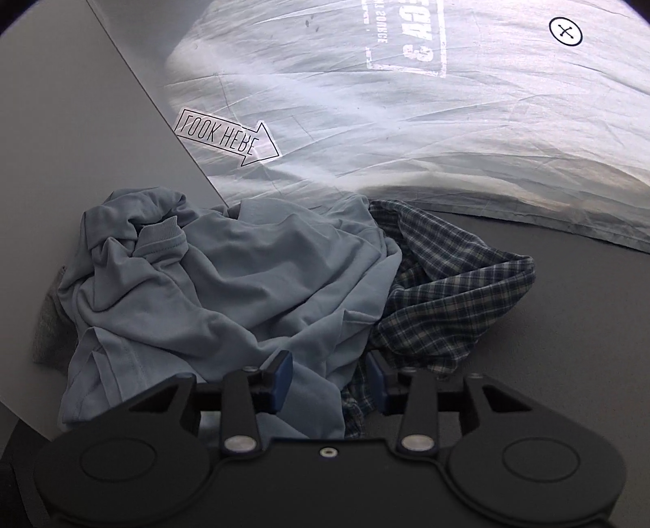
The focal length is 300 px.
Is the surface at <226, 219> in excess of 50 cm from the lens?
No
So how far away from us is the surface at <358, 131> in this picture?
About 32 cm
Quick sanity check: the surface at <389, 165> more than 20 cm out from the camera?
Yes
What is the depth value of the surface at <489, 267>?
About 19 cm
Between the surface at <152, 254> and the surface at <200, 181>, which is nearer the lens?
The surface at <152, 254>
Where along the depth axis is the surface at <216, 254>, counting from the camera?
About 23 cm
